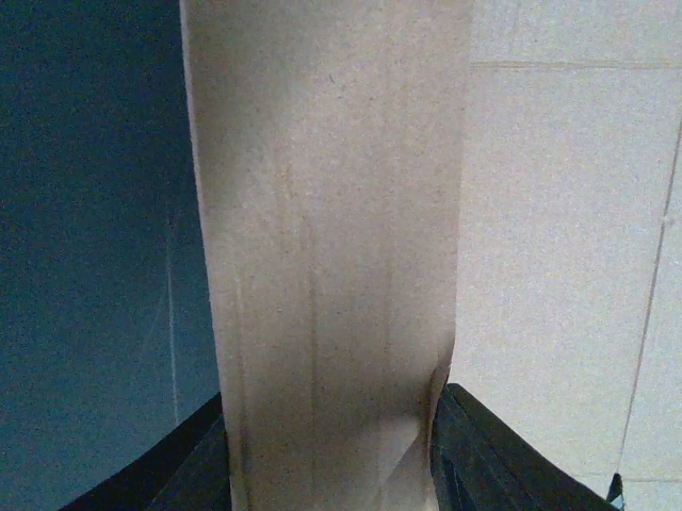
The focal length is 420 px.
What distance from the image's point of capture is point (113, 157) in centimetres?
15.3

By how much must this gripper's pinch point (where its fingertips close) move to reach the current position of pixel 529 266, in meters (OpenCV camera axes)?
(0.072, -0.031, 0.065)

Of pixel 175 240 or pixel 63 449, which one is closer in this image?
pixel 175 240

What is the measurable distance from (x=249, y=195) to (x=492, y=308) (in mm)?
124

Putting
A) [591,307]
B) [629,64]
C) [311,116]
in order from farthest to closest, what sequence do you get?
1. [591,307]
2. [629,64]
3. [311,116]

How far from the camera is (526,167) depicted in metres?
0.152

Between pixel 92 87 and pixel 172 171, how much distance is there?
0.039 metres

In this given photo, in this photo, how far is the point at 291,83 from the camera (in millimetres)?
68

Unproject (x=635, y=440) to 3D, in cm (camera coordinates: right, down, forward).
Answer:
(12.9, 7.9, 18.3)

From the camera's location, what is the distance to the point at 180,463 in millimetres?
58

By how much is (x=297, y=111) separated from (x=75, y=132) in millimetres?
122

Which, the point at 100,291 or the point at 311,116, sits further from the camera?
the point at 100,291

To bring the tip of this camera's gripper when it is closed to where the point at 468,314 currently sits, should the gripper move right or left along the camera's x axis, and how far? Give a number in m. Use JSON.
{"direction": "right", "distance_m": 0.049}

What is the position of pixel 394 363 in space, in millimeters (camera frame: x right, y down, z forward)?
(11, 21, 86)

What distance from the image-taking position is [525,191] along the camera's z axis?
0.506 feet

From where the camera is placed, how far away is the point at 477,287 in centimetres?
16.3

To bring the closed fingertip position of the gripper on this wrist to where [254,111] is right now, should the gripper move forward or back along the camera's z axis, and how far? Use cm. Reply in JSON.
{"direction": "back", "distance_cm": 2.8}

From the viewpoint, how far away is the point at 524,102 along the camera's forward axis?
0.147m

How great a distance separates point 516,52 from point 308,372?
0.128 m

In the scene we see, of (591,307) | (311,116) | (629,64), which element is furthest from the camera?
(591,307)

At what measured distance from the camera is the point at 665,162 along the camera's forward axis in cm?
15.2

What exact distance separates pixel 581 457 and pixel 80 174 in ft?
0.776

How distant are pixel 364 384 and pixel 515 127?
0.370ft

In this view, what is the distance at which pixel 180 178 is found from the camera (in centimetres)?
15.6

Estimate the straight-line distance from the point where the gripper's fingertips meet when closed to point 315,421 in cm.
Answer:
1.3

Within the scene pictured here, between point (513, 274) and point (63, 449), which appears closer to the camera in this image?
point (513, 274)

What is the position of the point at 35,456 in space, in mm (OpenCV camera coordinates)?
(-136, 87, 185)
